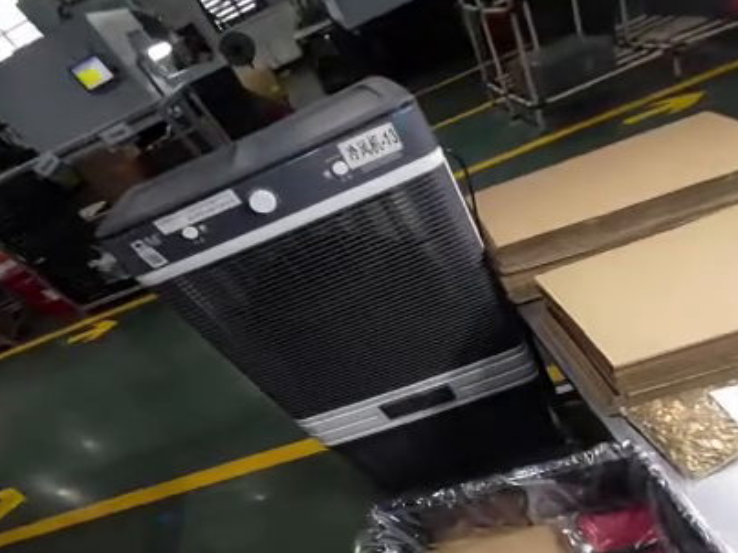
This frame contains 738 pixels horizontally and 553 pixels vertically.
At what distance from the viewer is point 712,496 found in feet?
2.089

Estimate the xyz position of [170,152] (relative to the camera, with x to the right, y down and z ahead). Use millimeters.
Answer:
(-1222, -950, 3948)

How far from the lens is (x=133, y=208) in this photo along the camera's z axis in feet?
3.410

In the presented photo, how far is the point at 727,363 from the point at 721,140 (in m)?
0.598

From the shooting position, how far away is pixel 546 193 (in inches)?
49.05

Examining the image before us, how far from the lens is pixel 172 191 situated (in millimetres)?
1042

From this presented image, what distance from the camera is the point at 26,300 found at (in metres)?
4.368

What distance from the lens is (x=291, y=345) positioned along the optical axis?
1191 mm

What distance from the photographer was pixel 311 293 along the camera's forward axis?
1.123 meters

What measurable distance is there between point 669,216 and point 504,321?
41.7 cm

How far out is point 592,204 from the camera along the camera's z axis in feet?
3.679

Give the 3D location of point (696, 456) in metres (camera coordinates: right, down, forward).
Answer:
(0.425, 0.300, 0.678)

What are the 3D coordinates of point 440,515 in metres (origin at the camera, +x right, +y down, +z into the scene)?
(0.095, 0.407, 0.663)

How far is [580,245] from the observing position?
1.033 meters
